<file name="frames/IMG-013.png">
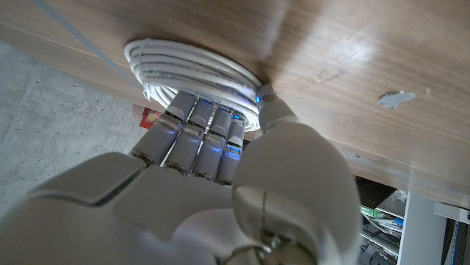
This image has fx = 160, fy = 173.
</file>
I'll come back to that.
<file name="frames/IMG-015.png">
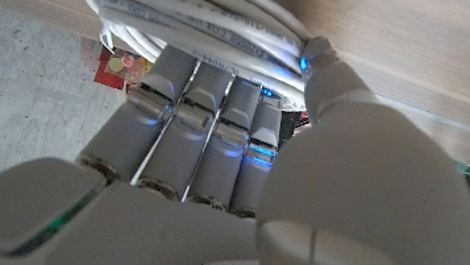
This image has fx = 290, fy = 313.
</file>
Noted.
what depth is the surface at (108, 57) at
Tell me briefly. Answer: 79.5 centimeters, roughly.
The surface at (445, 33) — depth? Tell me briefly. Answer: That's 14.6 centimeters.
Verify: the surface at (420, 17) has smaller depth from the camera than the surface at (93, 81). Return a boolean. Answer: True
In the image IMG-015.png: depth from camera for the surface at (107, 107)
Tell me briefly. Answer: Looks like 106.2 centimeters.
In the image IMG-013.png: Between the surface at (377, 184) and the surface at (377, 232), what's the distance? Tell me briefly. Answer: It comes to 164.3 centimeters.
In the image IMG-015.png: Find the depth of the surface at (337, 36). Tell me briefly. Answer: The camera is 19.3 centimeters from the surface at (337, 36).
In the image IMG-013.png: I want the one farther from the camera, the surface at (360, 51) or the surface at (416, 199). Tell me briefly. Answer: The surface at (416, 199) sits farther back.
